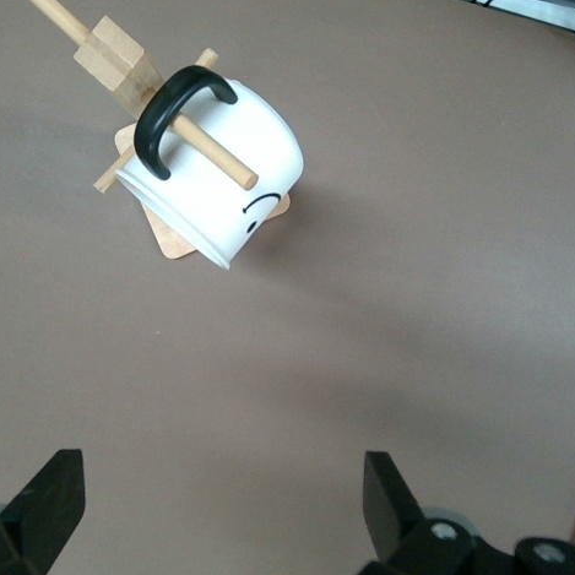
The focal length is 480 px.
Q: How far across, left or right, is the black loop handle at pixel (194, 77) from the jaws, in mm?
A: Looks like 20 mm left.
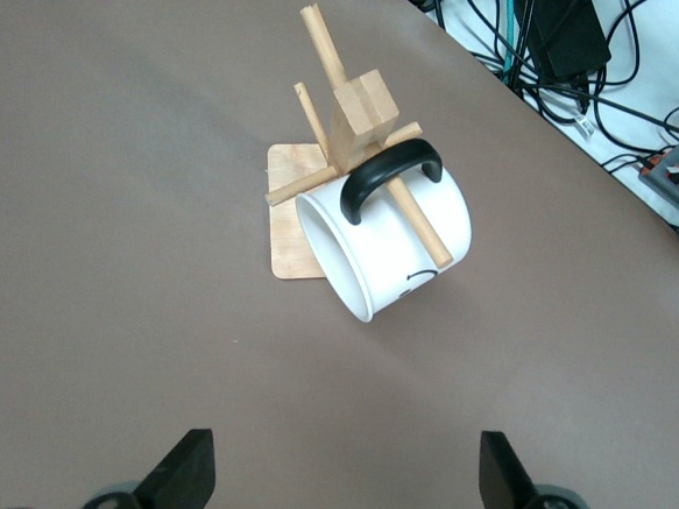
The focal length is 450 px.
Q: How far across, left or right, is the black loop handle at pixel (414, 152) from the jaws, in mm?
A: Looks like 31 mm right.
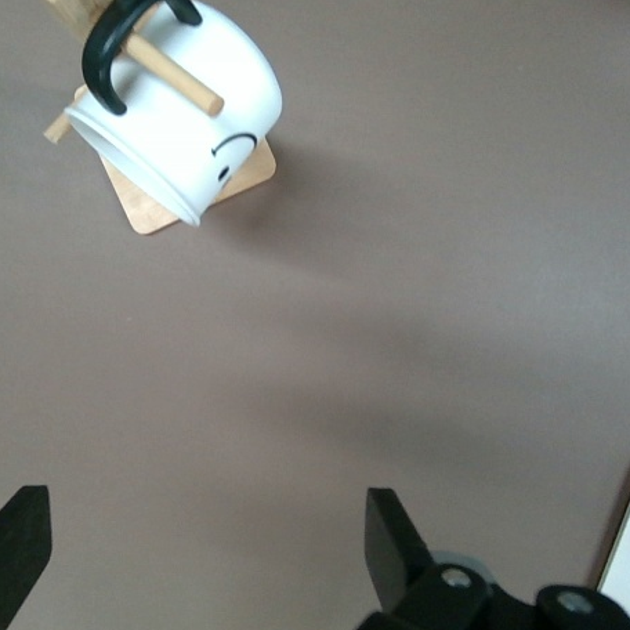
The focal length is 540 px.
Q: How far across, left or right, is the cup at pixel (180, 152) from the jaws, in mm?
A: Looks like 21 mm left.
